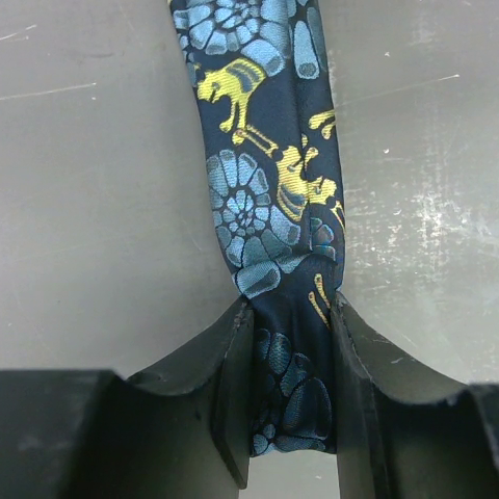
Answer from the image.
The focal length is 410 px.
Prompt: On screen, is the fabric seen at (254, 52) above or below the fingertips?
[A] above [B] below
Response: [A]

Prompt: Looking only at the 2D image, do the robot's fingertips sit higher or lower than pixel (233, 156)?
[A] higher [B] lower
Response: [B]

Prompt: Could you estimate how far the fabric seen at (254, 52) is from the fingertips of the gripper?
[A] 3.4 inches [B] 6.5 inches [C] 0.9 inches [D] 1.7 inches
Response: [A]

